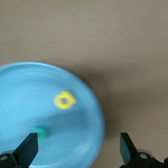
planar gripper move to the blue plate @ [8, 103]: 11 cm left and 3 cm up
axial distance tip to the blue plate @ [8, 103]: 5 cm
